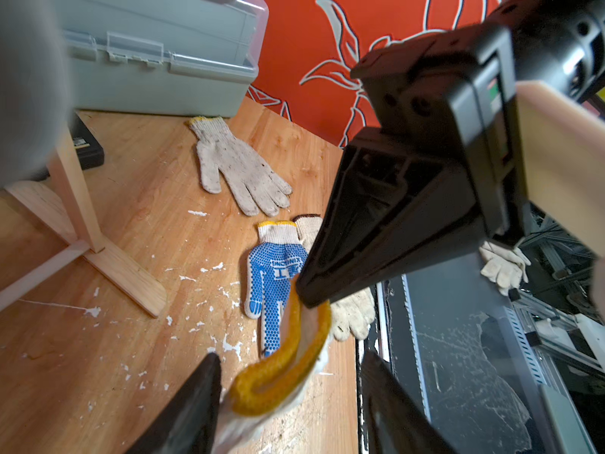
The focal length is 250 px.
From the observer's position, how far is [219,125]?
50.2cm

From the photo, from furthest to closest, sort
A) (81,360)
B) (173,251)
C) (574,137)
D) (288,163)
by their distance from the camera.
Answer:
1. (288,163)
2. (173,251)
3. (81,360)
4. (574,137)

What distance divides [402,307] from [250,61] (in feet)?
1.716

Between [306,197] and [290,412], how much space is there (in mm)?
349

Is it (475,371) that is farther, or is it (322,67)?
(322,67)

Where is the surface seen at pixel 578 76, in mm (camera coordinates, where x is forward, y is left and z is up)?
(111, -115, 59)

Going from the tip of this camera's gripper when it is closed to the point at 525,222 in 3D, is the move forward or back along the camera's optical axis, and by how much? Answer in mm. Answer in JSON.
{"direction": "forward", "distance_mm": 28}

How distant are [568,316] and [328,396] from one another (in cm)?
91.5

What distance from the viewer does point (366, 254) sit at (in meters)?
0.105

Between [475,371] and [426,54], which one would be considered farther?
[475,371]

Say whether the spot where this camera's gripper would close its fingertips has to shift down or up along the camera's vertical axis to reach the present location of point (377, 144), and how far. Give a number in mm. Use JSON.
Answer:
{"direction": "up", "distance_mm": 85}

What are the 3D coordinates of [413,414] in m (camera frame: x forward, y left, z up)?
(0.068, -0.028, -0.045)

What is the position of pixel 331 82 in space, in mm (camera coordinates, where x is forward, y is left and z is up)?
(650, -73, 349)

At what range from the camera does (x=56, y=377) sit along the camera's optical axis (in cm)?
22.8

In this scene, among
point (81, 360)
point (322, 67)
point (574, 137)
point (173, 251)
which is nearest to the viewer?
point (574, 137)

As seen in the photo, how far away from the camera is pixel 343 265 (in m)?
0.110

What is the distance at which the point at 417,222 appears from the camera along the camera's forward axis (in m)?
0.100

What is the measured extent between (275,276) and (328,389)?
0.160 meters

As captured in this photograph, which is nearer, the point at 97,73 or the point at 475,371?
the point at 97,73

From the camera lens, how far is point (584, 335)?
80.7 centimetres

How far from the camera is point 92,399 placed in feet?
0.765

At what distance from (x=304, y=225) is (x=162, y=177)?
25.0 centimetres

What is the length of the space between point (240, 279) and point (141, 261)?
131 mm

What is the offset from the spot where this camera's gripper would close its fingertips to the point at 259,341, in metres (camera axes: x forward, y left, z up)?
(0.240, 0.052, -0.093)

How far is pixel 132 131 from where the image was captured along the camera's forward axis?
0.405 meters

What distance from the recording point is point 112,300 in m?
0.278

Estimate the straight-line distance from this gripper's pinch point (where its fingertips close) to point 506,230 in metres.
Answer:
0.121
